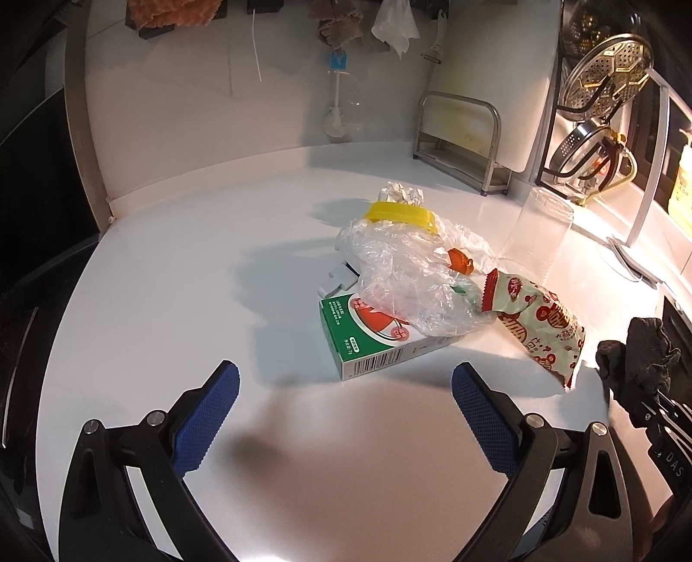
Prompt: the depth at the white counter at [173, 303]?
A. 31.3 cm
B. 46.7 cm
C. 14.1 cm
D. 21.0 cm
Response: D

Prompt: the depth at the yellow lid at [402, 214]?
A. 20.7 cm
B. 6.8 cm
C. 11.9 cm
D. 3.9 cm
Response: A

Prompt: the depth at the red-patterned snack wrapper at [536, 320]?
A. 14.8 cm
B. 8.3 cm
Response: A

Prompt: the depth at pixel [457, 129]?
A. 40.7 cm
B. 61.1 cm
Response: A

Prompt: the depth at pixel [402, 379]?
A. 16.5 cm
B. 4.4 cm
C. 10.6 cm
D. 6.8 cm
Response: A

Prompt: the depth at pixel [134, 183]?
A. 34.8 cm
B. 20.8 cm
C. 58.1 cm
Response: A

